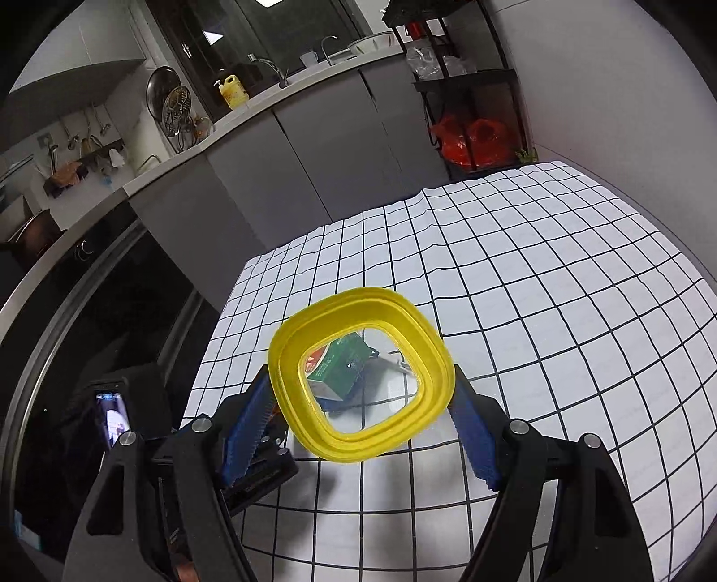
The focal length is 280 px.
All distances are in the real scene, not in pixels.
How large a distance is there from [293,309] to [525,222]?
1.084ft

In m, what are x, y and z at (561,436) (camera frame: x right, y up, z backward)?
(0.141, -0.091, -0.139)

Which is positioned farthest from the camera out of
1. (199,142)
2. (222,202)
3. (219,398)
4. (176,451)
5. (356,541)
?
(199,142)

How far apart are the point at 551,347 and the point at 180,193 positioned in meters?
1.052

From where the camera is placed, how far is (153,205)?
2.049 ft

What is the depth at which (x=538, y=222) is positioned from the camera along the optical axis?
0.951 ft

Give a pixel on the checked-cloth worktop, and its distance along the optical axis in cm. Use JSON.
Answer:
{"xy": [560, 323], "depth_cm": 19.6}

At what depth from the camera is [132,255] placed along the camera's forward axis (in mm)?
538

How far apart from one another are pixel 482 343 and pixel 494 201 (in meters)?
0.252

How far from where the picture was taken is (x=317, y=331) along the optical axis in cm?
12.7

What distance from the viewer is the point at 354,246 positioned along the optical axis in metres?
0.413

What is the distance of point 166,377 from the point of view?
56.9 cm

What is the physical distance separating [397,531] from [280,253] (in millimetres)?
483

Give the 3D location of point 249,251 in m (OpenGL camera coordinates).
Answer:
(-0.476, 0.232, -1.102)

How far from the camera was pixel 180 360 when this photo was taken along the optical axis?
63.3 cm

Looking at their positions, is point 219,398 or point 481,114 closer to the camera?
point 219,398

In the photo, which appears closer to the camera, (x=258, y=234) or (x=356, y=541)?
(x=356, y=541)

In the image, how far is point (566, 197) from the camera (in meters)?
0.299
